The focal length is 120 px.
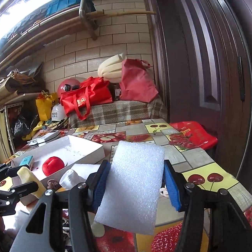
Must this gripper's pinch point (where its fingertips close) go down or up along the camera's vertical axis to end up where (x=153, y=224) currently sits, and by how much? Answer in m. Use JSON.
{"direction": "down", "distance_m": 0.038}

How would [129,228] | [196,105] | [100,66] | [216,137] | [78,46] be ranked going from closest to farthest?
[129,228] < [216,137] < [196,105] < [100,66] < [78,46]

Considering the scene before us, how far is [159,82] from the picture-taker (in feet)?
2.926

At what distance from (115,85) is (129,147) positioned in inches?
37.05

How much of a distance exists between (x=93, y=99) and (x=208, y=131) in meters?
0.792

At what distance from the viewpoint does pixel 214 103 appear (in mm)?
525

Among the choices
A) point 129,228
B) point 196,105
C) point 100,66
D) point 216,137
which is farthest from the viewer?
point 100,66

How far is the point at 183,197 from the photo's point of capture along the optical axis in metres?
0.062

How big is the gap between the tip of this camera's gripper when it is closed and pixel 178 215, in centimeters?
12.5

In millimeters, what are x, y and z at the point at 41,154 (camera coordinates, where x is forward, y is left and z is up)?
(398, 356, -114)

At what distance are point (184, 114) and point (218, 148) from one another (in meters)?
0.381

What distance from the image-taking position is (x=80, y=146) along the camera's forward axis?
1.480 ft

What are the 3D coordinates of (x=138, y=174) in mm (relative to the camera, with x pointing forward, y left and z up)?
(103, -11, -44)

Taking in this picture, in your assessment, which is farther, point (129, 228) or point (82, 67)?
point (82, 67)

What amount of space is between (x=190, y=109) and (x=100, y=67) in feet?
2.529

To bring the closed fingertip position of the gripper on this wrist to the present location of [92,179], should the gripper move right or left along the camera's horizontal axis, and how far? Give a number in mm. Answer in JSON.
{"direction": "left", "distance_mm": 38}

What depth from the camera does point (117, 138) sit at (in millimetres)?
503

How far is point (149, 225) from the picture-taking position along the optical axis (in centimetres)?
7.1

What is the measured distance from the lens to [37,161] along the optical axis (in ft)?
1.154

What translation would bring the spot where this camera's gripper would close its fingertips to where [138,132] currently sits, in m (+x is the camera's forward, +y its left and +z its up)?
(0.422, -0.045, 0.012)

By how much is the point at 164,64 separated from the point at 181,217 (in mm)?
926

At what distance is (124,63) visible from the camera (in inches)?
29.74

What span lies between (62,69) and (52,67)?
15.8 cm

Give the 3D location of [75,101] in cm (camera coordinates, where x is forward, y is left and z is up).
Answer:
(81.6, 37.0, 18.2)

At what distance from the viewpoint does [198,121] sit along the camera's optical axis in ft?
2.391

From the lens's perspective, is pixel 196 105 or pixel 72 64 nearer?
pixel 196 105
